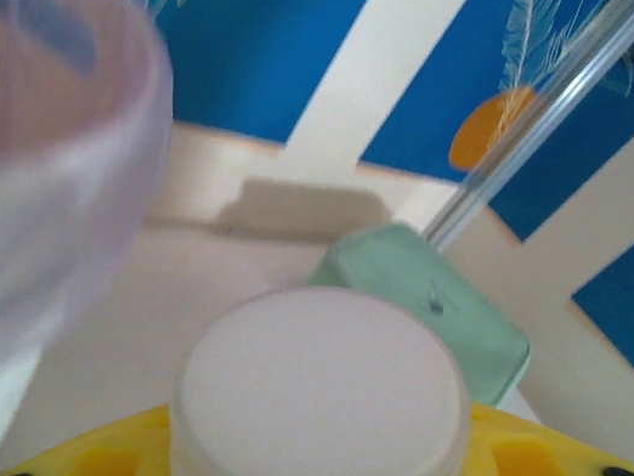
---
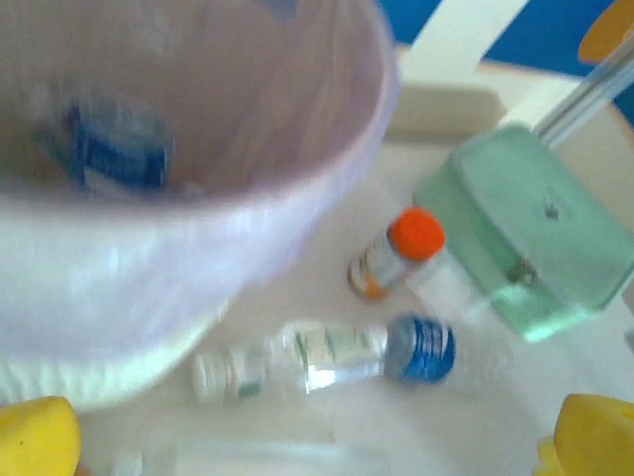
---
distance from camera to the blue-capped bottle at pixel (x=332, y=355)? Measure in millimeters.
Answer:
401
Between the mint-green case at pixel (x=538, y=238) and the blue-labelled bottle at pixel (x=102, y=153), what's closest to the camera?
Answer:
blue-labelled bottle
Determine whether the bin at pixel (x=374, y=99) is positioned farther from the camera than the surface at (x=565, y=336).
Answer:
Nope.
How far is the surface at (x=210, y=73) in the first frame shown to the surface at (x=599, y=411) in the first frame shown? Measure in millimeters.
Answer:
689
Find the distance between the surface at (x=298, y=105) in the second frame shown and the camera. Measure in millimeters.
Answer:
284
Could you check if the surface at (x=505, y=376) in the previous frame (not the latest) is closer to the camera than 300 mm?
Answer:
Nope.
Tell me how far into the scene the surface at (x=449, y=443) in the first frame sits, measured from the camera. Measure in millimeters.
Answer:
55
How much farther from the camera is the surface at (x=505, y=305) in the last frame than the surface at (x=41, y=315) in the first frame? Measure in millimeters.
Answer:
409
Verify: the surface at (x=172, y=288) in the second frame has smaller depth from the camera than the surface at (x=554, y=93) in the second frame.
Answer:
Yep.
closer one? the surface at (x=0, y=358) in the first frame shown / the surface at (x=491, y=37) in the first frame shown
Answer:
surface at (x=0, y=358) in the first frame shown
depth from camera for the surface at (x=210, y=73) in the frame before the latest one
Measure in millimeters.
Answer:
490
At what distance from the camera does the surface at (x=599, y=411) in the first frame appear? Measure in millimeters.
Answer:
682
